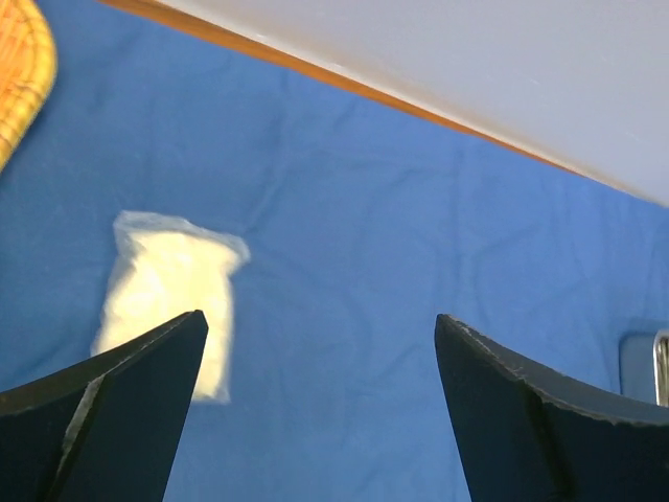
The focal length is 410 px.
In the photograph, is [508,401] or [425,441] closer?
[508,401]

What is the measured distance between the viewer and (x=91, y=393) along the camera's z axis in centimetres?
7.9

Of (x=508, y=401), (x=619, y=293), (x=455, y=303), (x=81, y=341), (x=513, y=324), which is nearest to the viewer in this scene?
(x=508, y=401)

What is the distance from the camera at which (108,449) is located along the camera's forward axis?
0.279ft

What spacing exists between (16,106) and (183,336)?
0.204 metres

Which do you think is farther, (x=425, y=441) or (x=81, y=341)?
(x=425, y=441)

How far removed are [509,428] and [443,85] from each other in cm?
38.2

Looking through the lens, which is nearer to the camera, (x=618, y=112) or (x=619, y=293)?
(x=618, y=112)

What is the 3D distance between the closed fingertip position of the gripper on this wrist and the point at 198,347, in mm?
43

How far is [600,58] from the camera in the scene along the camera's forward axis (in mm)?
340

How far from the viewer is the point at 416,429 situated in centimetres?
36.6

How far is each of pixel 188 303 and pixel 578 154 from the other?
499mm

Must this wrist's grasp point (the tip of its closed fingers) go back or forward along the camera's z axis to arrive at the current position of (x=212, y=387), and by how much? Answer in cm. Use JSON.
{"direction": "forward", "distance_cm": 12.7}

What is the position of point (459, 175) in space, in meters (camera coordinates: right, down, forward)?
(0.124, -0.083, 0.428)

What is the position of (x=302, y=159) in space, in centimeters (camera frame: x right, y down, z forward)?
(-3.2, -7.9, 33.8)

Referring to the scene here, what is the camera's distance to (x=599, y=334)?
52.0cm

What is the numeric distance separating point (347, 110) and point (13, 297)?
28.3 cm

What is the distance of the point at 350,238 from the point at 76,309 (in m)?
0.206

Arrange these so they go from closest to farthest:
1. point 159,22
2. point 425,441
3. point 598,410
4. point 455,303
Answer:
point 598,410 < point 159,22 < point 425,441 < point 455,303

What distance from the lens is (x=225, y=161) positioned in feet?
1.004

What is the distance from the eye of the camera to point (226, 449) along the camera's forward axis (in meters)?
0.284

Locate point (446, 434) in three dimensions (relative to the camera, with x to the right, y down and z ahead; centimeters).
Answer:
(10.0, 17.0, 38.2)

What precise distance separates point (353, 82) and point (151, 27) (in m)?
0.171

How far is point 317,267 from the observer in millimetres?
334

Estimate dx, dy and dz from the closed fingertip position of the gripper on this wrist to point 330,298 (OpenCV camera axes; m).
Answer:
(0.000, 0.012, 0.189)

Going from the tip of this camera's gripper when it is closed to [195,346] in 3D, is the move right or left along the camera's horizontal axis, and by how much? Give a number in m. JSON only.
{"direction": "left", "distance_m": 0.041}

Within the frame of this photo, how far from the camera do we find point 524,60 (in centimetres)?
35.2
